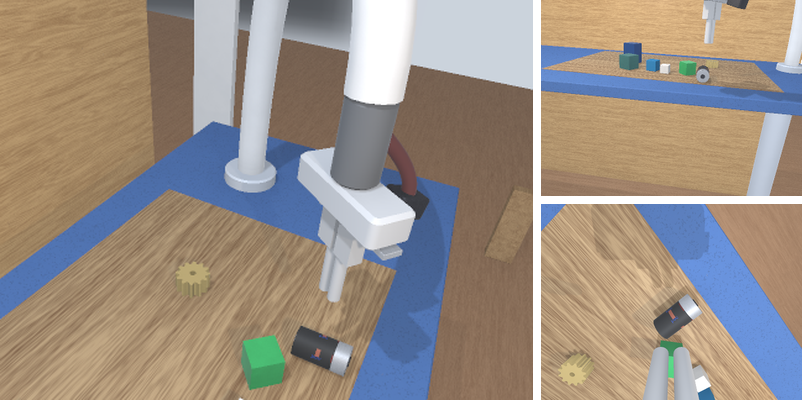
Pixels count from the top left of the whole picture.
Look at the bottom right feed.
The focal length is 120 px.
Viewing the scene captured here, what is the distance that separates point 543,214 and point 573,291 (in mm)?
98

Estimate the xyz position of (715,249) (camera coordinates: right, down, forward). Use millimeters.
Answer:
(60, -71, 168)

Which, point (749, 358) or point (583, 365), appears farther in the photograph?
point (749, 358)

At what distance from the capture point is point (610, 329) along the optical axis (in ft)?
0.64

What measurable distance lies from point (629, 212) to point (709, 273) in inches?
5.13

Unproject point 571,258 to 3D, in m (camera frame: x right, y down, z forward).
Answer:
(-0.136, -0.059, 0.169)

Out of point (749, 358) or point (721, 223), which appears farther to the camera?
point (721, 223)

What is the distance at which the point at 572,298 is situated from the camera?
0.18 meters

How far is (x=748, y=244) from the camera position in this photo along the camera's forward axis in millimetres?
1014

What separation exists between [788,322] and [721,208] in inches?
47.18

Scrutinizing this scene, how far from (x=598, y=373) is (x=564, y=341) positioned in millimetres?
78

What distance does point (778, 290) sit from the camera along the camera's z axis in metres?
1.11

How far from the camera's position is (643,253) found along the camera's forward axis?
16.8 centimetres

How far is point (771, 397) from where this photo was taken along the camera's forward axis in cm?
23.4

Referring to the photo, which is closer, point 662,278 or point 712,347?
point 662,278

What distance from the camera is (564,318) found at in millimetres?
190

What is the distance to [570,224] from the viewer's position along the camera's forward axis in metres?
0.16
